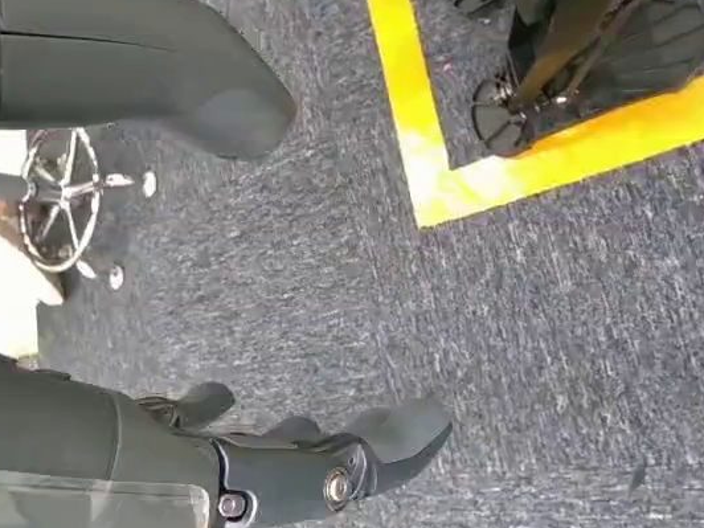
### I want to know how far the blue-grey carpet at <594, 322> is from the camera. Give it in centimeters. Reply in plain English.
Looking through the camera, the blue-grey carpet at <594, 322> is about 66.6 cm away.

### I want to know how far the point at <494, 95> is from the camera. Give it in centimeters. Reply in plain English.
Looking through the camera, the point at <494, 95> is about 70.1 cm away.

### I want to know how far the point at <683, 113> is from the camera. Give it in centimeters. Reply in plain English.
Looking through the camera, the point at <683, 113> is about 62.6 cm away.

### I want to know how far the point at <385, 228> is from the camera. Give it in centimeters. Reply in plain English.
Looking through the camera, the point at <385, 228> is about 81.4 cm away.

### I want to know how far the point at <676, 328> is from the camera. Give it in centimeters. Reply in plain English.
Looking through the camera, the point at <676, 328> is about 62.4 cm away.

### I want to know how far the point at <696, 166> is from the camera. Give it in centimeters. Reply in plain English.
Looking through the camera, the point at <696, 166> is about 61.9 cm away.

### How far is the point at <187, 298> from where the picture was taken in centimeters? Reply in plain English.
The range from the camera to the point at <187, 298> is 102.5 cm.

